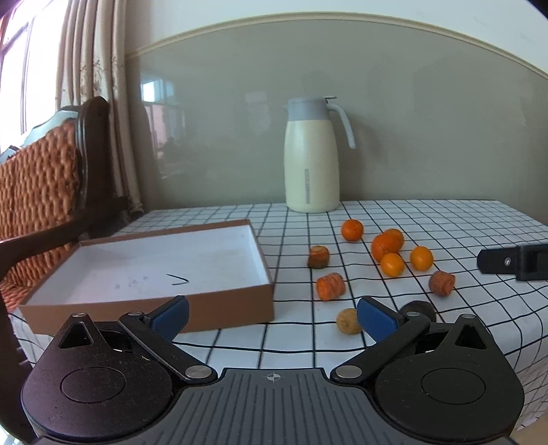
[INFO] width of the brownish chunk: 30mm
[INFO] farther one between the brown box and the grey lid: the grey lid
